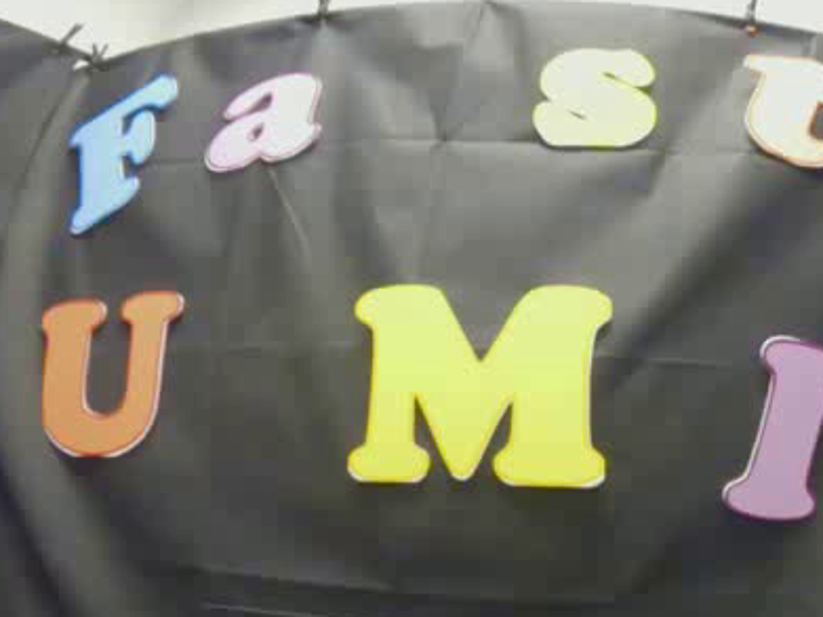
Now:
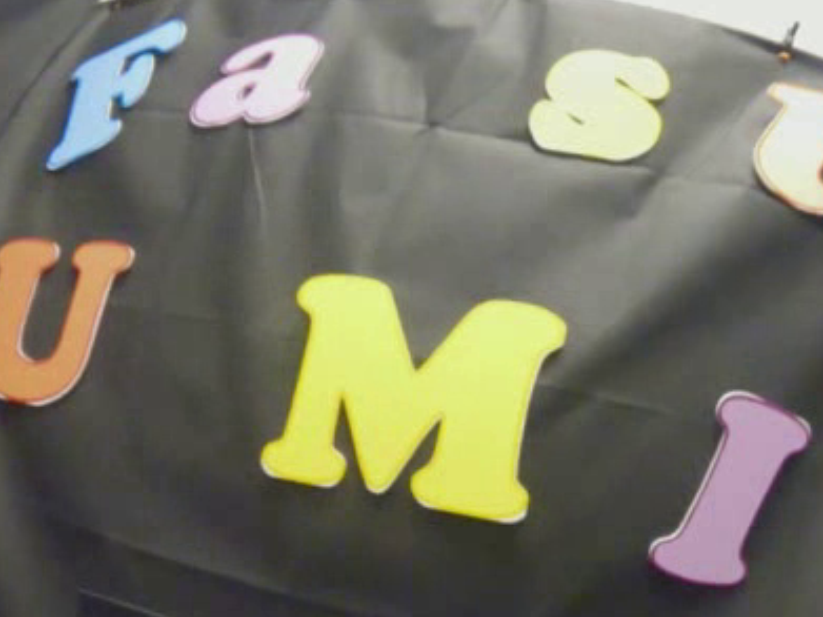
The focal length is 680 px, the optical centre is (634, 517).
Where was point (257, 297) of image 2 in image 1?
[314, 320]
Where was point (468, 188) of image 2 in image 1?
[491, 191]
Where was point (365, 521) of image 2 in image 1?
[455, 509]
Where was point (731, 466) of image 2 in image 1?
[783, 406]
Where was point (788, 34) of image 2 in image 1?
[749, 9]
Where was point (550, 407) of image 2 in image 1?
[609, 376]
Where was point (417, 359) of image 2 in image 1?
[479, 351]
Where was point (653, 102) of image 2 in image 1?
[642, 88]
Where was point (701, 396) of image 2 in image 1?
[745, 346]
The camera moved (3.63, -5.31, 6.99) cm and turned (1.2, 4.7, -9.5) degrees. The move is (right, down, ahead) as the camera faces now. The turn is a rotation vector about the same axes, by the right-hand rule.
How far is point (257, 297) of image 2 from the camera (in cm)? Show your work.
Same point in image 1: (314, 320)
Lens distortion: too large to triangulate
Depth by eye ≈ 79.9 cm
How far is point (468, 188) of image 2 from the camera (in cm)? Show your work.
Same point in image 1: (491, 191)
Lens distortion: too large to triangulate
Depth by eye ≈ 82.3 cm
